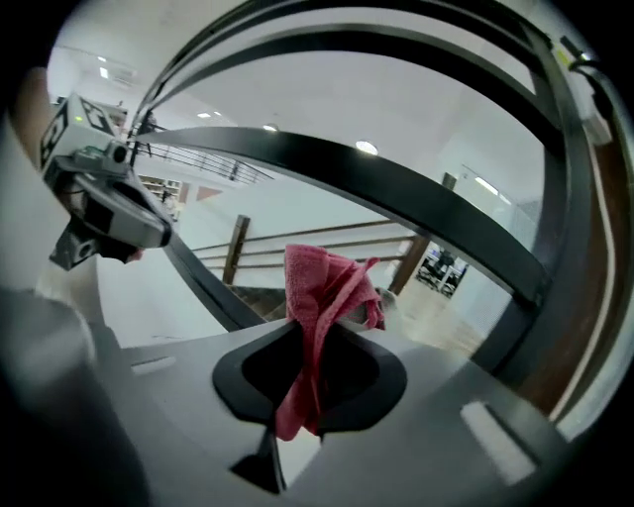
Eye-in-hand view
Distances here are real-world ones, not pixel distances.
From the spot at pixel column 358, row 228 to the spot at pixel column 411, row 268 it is 0.64 m.
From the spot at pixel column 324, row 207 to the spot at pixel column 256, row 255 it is 1.08 m.
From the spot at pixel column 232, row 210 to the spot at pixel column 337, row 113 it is 3.99 m.
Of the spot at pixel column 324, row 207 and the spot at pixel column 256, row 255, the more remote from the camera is the spot at pixel column 256, row 255.
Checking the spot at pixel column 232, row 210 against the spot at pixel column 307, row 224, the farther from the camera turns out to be the spot at pixel column 232, row 210.
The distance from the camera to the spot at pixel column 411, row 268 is 1.25 m.
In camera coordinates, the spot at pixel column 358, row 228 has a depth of 1.42 m.
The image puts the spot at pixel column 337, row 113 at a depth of 3.37 m.
